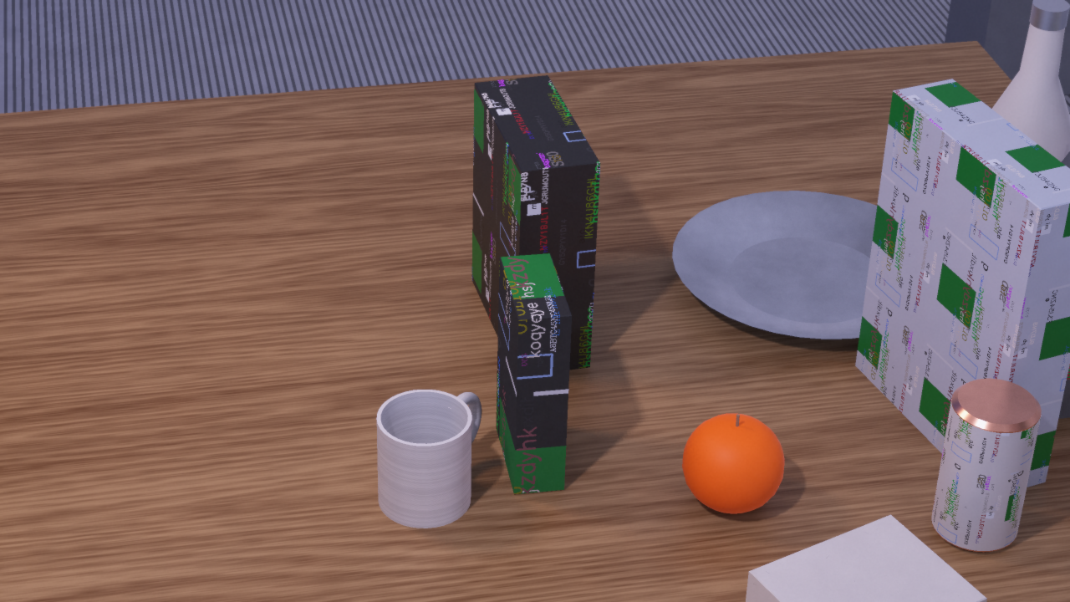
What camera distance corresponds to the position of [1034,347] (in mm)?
1571

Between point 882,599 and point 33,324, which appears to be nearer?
point 882,599

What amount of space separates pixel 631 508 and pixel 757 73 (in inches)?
30.10

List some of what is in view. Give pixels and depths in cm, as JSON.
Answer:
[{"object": "box", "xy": [532, 372], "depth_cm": 156.9}]

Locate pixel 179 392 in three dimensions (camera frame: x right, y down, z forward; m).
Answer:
(-0.296, 0.076, 1.733)

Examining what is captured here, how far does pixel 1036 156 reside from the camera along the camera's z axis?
156.0cm

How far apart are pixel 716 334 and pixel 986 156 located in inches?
13.82

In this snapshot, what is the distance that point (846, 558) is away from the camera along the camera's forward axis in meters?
1.514

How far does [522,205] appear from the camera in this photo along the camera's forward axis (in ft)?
5.479

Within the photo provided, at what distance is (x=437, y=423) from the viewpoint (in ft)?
5.329

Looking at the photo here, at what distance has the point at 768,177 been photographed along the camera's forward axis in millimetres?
2059

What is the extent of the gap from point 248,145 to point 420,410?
563 mm

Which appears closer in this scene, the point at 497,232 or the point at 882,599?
the point at 882,599

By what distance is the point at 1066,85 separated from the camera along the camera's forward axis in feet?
11.774

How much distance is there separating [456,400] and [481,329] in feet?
0.749

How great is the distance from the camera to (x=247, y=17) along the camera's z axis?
3773 millimetres

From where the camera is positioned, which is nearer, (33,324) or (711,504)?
(711,504)

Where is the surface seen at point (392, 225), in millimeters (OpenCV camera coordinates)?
(-135, -71, 1965)
